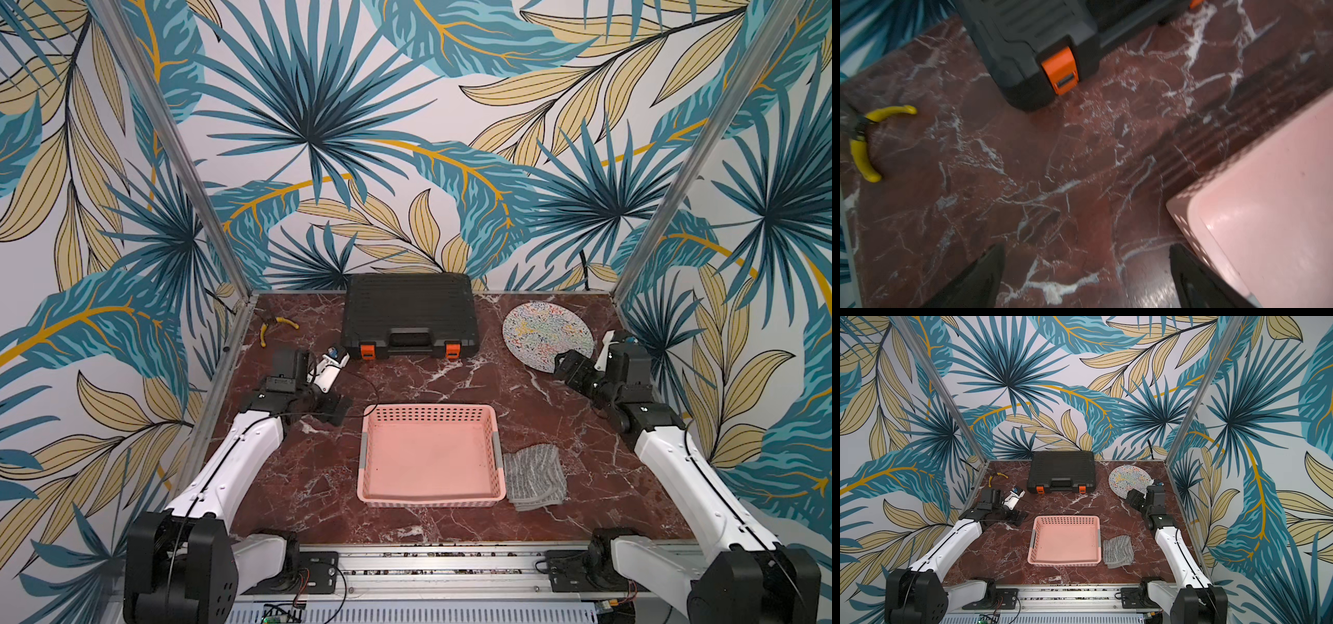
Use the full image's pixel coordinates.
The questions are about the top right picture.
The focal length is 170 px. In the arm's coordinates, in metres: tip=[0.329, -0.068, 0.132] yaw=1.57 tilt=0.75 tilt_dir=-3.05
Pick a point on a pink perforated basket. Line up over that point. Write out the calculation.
Pink perforated basket: pixel (1266, 200)
Where the gripper would land: (1094, 226)
Offset right in the picture ~ 0.196 m
Offset up in the picture ~ 0.028 m
Picture right, in the arm's axes = (cos(yaw), sin(yaw)) = (cos(1.57), sin(1.57)) = (0.001, 1.000)
Picture up, in the arm's axes = (-sin(yaw), cos(yaw)) = (-1.000, 0.001)
Move = offset right * picture right + offset up * picture up = 0.196 * (0.001, 1.000) + 0.028 * (-1.000, 0.001) = (-0.028, 0.196) m
New position = tip + move = (0.329, -0.068) + (-0.028, 0.196) = (0.301, 0.128) m
Distance to move = sqrt((-0.028)**2 + 0.196**2) = 0.198 m
Already lined up (within 0.02 m)? 0.198 >= 0.02, so no
